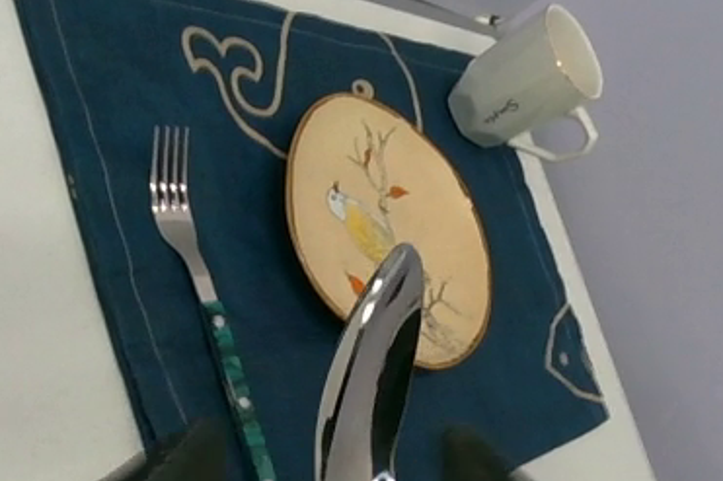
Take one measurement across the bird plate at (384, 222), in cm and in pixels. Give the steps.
Real size ~ 19.6 cm
Edge pixels: (293, 138), (485, 330)
Apparent size = sqrt((485 - 293)**2 + (330 - 138)**2) = 272 px
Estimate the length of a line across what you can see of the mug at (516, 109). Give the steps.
Real size ~ 12.3 cm
Edge pixels: (468, 138), (597, 61)
Apparent size = sqrt((597 - 468)**2 + (138 - 61)**2) = 150 px
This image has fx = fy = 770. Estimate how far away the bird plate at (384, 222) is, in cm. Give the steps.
Distance = focal length * real size / apparent size = 770 * 19.6 / 272 = 55.5 cm
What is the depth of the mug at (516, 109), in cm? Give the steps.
Distance = focal length * real size / apparent size = 770 * 12.3 / 150 = 63.1 cm
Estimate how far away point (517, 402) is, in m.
0.602
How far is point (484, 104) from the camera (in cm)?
63.1
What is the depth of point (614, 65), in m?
0.758
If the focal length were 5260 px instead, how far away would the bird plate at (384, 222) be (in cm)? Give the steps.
Distance = focal length * real size / apparent size = 5260 * 19.6 / 272 = 379.0 cm
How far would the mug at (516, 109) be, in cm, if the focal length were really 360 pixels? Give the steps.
Distance = focal length * real size / apparent size = 360 * 12.3 / 150 = 29.5 cm
